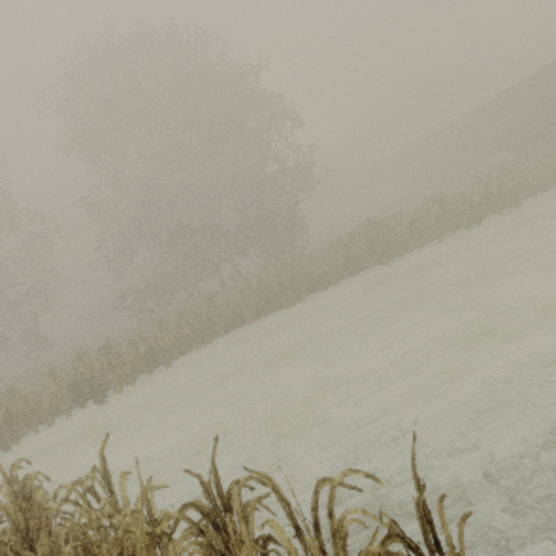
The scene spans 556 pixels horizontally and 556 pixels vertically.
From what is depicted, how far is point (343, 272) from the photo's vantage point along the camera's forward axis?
26.3 meters

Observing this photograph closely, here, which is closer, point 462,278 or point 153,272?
point 462,278

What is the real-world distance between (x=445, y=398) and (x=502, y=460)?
2.56 m

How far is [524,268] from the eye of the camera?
16698 mm

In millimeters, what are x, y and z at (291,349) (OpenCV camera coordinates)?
(295, 2128, 18322)

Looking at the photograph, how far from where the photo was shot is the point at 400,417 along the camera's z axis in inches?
363

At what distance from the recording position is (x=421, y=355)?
12.3 metres

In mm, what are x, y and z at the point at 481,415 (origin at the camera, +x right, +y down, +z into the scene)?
(2553, 1756, 8187)

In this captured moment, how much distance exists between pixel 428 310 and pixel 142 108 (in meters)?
23.7

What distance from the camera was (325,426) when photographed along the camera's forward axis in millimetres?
10056

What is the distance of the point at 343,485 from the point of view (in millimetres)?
3822

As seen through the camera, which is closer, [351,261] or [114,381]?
[114,381]

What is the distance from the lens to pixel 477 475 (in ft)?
21.7

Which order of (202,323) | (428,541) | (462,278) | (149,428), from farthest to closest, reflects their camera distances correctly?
(202,323) > (462,278) > (149,428) > (428,541)

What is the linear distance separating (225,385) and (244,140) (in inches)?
790

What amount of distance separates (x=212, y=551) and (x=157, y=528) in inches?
16.7

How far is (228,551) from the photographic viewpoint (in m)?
4.21

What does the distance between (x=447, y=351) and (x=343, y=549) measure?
335 inches

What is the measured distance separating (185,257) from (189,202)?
328cm

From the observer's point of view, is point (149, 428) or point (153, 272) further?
point (153, 272)

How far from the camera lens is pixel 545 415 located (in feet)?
24.6

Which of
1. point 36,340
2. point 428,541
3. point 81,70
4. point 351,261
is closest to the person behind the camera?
point 428,541
